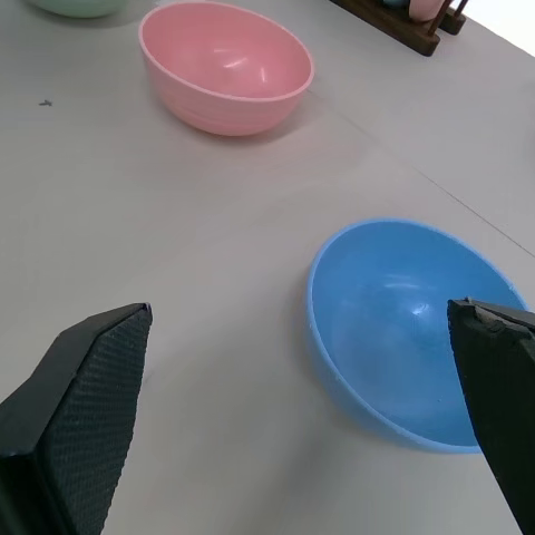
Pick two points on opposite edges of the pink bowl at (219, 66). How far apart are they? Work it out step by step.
True size ≈ 12.2 cm
Endpoints: (139, 27), (295, 104)
Size in pixels = √((295 − 139)² + (104 − 27)²) = 174 px
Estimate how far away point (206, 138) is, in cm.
33.9
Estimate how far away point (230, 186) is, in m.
0.317
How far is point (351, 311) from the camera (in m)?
0.257
